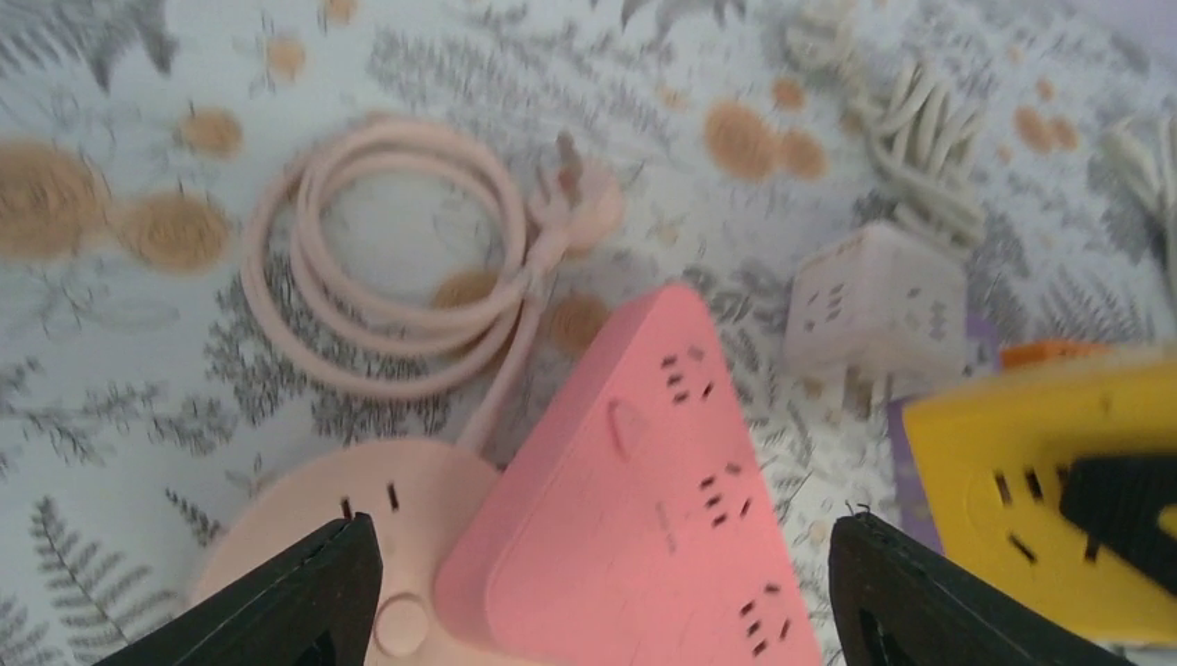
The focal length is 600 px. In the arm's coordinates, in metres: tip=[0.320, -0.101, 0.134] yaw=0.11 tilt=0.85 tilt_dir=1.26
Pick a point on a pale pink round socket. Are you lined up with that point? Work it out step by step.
Pale pink round socket: pixel (437, 508)
Where the gripper would land, going straight down: (493, 543)
Gap right in the image ≈ -0.011 m
Gap up in the image ≈ 0.009 m
Image right, in the arm's axes = (cos(yaw), sin(yaw)) = (cos(0.11), sin(0.11)) = (0.994, 0.110)
Image up, in the arm's axes = (-sin(yaw), cos(yaw)) = (-0.110, 0.994)
Move = gap right · image right + gap up · image up = -0.011 · (0.994, 0.110) + 0.009 · (-0.110, 0.994) = (-0.012, 0.008) m
Target = tip + move = (0.320, -0.101) + (-0.012, 0.008) = (0.308, -0.093) m
Distance to move = √((-0.012)² + 0.008²) = 0.014 m
Lined up (within 0.02 m)? 0.014 < 0.02, so yes
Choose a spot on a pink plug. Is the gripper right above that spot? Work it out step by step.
Pink plug: pixel (583, 208)
Where the gripper would land, going straight down: (493, 543)
Gap right in the image ≈ 0.036 m
Gap up in the image ≈ 0.118 m
Image right, in the arm's axes = (cos(yaw), sin(yaw)) = (cos(0.11), sin(0.11)) = (0.994, 0.110)
Image up, in the arm's axes = (-sin(yaw), cos(yaw)) = (-0.110, 0.994)
Move = gap right · image right + gap up · image up = 0.036 · (0.994, 0.110) + 0.118 · (-0.110, 0.994) = (0.023, 0.121) m
Target = tip + move = (0.320, -0.101) + (0.023, 0.121) = (0.343, 0.020) m
Distance to move = √(0.023² + 0.121²) = 0.123 m
Lined up (within 0.02 m)? 0.123 ≥ 0.02, so no
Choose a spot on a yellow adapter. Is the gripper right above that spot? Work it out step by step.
Yellow adapter: pixel (1056, 486)
Where the gripper would land, going straight down: (493, 543)
Gap right in the image ≈ 0.106 m
Gap up in the image ≈ 0.010 m
Image right, in the arm's axes = (cos(yaw), sin(yaw)) = (cos(0.11), sin(0.11)) = (0.994, 0.110)
Image up, in the arm's axes = (-sin(yaw), cos(yaw)) = (-0.110, 0.994)
Move = gap right · image right + gap up · image up = 0.106 · (0.994, 0.110) + 0.010 · (-0.110, 0.994) = (0.104, 0.022) m
Target = tip + move = (0.320, -0.101) + (0.104, 0.022) = (0.424, -0.079) m
Distance to move = √(0.104² + 0.022²) = 0.106 m
Lined up (within 0.02 m)? 0.106 ≥ 0.02, so no
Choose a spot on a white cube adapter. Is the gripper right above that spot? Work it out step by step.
White cube adapter: pixel (876, 297)
Where the gripper would land, going straight down: (493, 543)
Gap right in the image ≈ 0.154 m
Gap up in the image ≈ 0.090 m
Image right, in the arm's axes = (cos(yaw), sin(yaw)) = (cos(0.11), sin(0.11)) = (0.994, 0.110)
Image up, in the arm's axes = (-sin(yaw), cos(yaw)) = (-0.110, 0.994)
Move = gap right · image right + gap up · image up = 0.154 · (0.994, 0.110) + 0.090 · (-0.110, 0.994) = (0.143, 0.106) m
Target = tip + move = (0.320, -0.101) + (0.143, 0.106) = (0.463, 0.005) m
Distance to move = √(0.143² + 0.106²) = 0.178 m
Lined up (within 0.02 m)? 0.178 ≥ 0.02, so no
